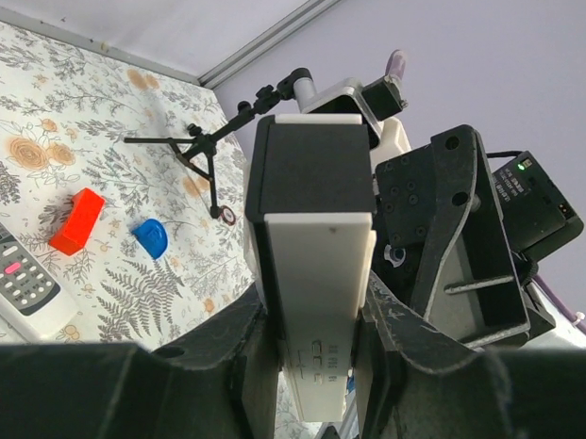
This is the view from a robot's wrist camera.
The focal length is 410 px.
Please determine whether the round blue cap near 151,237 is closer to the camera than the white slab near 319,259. no
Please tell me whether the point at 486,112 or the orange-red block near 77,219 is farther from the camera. the point at 486,112
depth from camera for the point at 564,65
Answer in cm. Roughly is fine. 70 cm
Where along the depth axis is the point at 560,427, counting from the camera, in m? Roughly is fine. 0.03 m
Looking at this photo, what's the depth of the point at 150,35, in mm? 734 mm
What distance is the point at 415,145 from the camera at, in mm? 815 mm
